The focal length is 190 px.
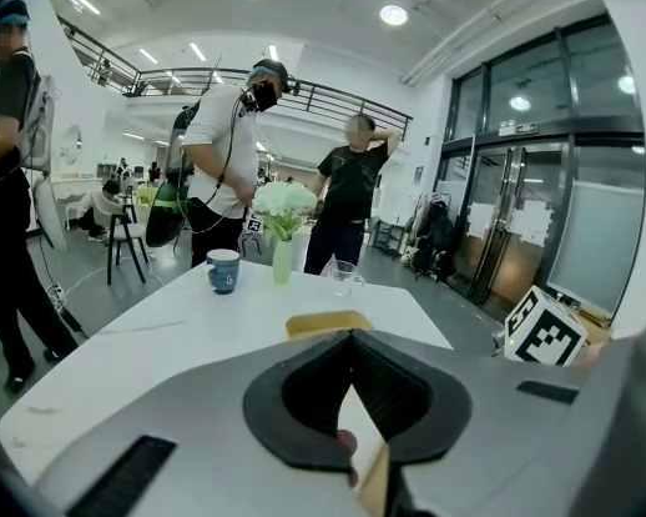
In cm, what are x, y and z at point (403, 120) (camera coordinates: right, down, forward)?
(191.7, -340.8, 365.8)

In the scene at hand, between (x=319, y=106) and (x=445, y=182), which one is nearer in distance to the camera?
(x=445, y=182)

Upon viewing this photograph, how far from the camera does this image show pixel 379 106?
3.477 m

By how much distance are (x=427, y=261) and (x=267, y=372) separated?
3482 millimetres

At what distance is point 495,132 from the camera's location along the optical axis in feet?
5.749

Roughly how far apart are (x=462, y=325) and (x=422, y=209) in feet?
6.935

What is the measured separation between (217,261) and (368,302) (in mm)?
405

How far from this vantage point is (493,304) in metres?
1.971

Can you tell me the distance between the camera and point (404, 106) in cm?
350.8

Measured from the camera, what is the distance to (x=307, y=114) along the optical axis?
343.2 centimetres

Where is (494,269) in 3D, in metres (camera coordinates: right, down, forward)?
(2.350, 0.200, 1.989)

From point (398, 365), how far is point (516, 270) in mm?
2872

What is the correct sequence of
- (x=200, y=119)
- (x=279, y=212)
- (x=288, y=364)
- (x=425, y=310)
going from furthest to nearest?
(x=425, y=310), (x=200, y=119), (x=279, y=212), (x=288, y=364)

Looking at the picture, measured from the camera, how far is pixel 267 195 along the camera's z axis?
1.324ft

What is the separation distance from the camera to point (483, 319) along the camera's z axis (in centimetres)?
191.1

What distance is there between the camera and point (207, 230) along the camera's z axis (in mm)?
843

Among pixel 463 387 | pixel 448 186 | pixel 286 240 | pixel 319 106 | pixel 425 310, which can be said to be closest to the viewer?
pixel 463 387

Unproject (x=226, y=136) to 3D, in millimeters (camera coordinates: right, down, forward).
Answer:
(-429, -507, 679)

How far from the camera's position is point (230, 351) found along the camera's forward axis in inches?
11.49

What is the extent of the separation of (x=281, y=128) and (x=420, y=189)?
3273 millimetres

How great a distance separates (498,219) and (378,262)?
2.128 meters

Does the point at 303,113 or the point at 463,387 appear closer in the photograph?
the point at 463,387

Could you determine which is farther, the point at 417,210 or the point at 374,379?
the point at 417,210
